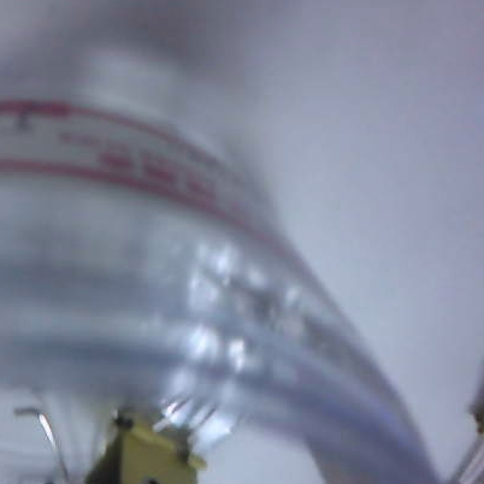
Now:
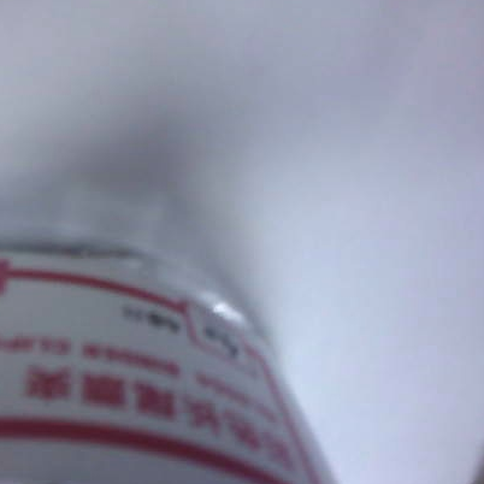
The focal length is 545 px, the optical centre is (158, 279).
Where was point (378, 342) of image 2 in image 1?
[391, 258]
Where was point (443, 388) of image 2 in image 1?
[448, 303]
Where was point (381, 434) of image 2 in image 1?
[393, 346]
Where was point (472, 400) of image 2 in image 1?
[474, 315]
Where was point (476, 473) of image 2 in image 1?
[479, 388]
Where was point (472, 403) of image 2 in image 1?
[474, 318]
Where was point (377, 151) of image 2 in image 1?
[389, 80]
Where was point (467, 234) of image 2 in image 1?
[467, 156]
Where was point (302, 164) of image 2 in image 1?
[326, 92]
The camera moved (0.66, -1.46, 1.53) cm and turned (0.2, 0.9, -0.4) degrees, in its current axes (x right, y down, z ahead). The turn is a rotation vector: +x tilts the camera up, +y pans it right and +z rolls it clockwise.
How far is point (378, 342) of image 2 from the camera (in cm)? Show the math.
Same point in image 1: (391, 258)
Lens distortion: small
Corrected for the turn = (391, 258) rotated by (-0.2, -0.9, 0.4) degrees = (381, 262)
Shift in y = 262 - 342 = -80 px
Pixels from centre = 262 - 279 = -17 px
Depth = (focal length · move down - pixels from centre · move ahead) / shift = (545 · (-1.46) - (-17) · 1.53) / (-80) = (-795.7 - (-26.01)) / (-80) = -769.69 / (-80) = 9.6 cm
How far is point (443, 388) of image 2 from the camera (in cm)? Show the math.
Same point in image 1: (448, 303)
Lens distortion: small
Corrected for the turn = (448, 303) rotated by (-0.2, -0.9, 0.4) degrees = (437, 307)
Shift in y = 307 - 388 = -81 px
Pixels from centre = 307 - 279 = 28 px
Depth = (focal length · move down - pixels from centre · move ahead) / shift = (545 · (-1.46) - 28 · 1.53) / (-81) = (-795.7 - 42.84) / (-81) = -838.54 / (-81) = 10.4 cm
